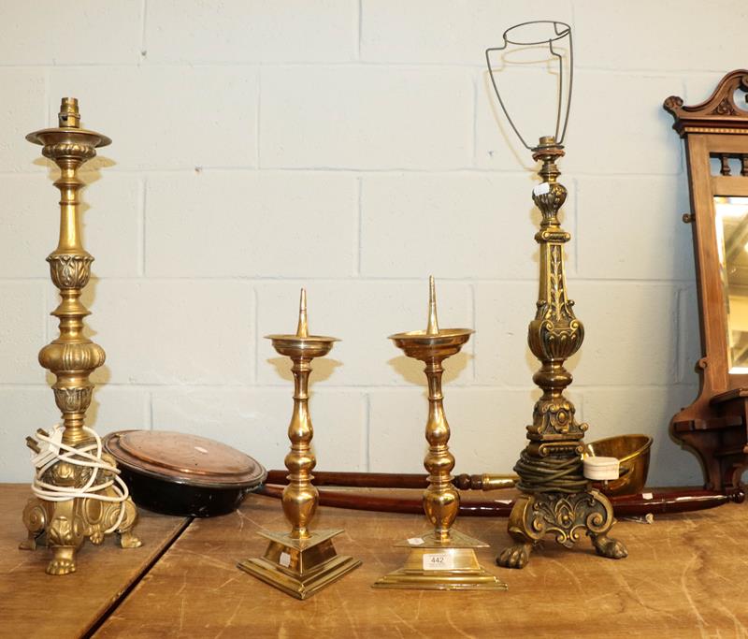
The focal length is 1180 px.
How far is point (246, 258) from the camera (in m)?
2.34
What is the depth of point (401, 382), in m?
2.35
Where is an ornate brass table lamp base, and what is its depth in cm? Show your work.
Location: (73, 363)
Opposite edges: (65, 97), (73, 569)
Apparent size = sqrt((73 - 65)**2 + (569 - 97)**2) = 472 px
Actual size ~ 72.5 cm
Depth = focal length * actual size / apparent size = 1180 * 72.5 / 472 = 181.2 cm
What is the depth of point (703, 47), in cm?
237.0
